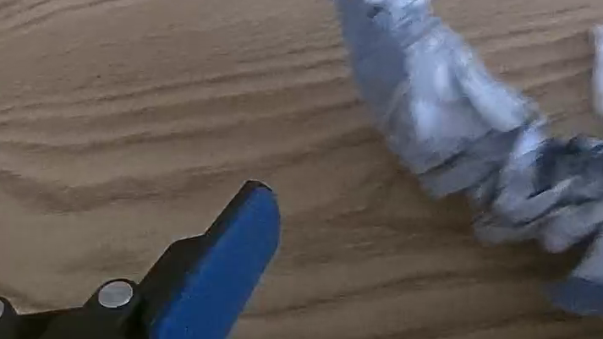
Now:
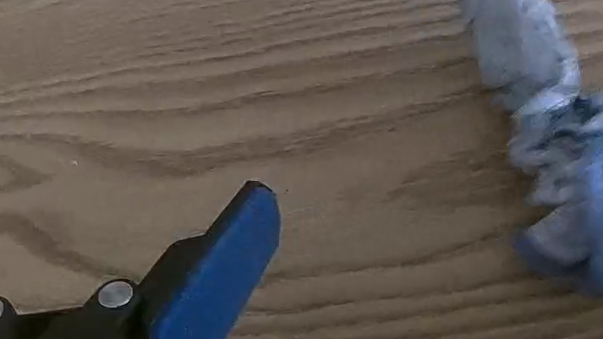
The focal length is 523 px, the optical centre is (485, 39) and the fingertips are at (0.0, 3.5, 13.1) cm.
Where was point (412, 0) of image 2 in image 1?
[317, 39]
